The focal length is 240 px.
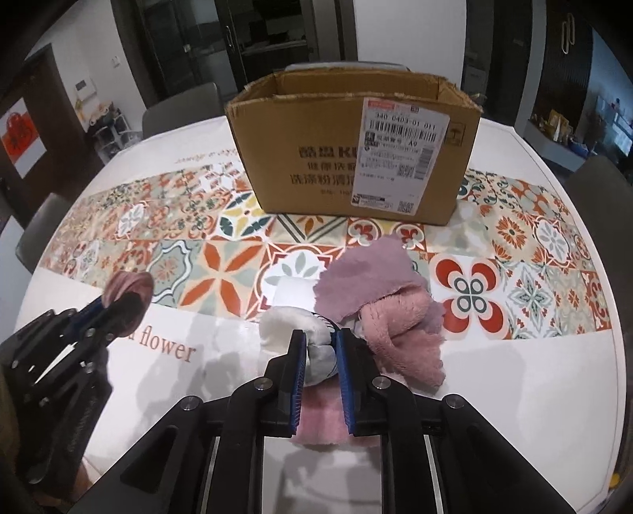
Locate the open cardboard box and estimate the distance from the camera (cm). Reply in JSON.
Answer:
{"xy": [316, 158], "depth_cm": 21.7}

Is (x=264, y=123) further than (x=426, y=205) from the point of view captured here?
No

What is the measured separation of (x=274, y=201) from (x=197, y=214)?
139 millimetres

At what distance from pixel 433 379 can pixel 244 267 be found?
218 mm

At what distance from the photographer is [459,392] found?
0.552 ft

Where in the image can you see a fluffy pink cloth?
(399,327)

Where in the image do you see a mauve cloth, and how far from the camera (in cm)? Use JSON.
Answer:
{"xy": [368, 277], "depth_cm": 22.2}

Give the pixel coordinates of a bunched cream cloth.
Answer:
(276,332)

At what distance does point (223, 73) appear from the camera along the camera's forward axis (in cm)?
113.1

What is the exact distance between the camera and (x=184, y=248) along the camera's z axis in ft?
0.957

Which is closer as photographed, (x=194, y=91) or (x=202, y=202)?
(x=202, y=202)

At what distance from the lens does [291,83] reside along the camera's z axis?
0.853ft

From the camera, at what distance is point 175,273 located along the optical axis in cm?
27.0

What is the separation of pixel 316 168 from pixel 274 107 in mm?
76

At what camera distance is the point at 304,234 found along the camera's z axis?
278 millimetres

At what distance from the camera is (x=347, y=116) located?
6.82 inches

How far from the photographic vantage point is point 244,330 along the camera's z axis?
0.222m

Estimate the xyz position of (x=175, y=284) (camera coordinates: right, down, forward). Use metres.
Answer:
(-0.178, 0.014, 0.262)

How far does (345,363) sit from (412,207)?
210 millimetres

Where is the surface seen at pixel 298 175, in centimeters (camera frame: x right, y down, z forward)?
(-2.2, -10.1, 23.9)

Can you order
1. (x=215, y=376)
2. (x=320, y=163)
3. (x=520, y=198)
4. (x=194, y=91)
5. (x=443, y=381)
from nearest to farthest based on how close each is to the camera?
(x=443, y=381), (x=215, y=376), (x=320, y=163), (x=520, y=198), (x=194, y=91)
